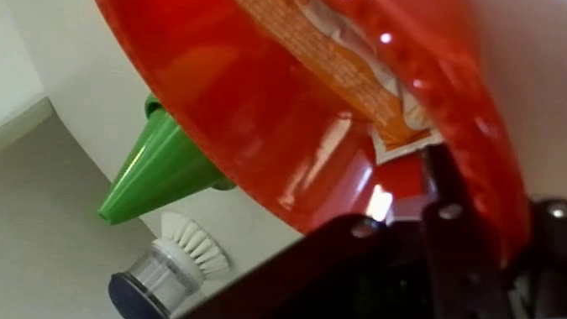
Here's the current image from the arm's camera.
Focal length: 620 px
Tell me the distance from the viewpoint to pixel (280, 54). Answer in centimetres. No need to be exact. ~22 centimetres
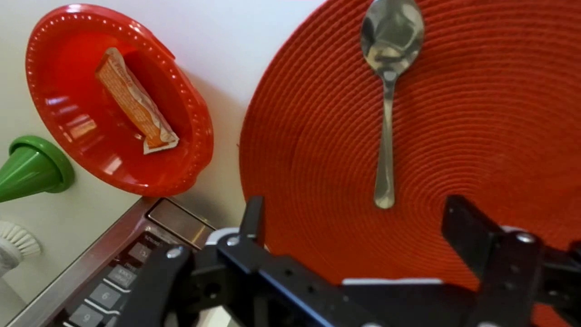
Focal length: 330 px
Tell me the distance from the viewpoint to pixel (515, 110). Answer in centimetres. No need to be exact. ~21 centimetres
